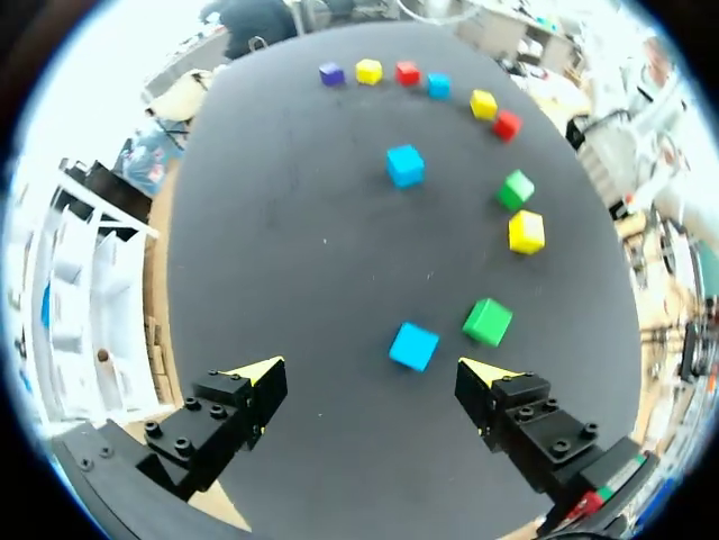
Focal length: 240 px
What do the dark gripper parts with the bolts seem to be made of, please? Black metal or plastic
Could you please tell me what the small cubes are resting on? The small cubes are resting on the table.
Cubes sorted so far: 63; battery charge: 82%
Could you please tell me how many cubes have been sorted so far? 63 cubes
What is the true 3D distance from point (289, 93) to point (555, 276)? roughly 48.9 cm
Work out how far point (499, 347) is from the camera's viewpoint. roughly 20.3 cm
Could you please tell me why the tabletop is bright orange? The tabletop is actually dark grey, not bright orange.
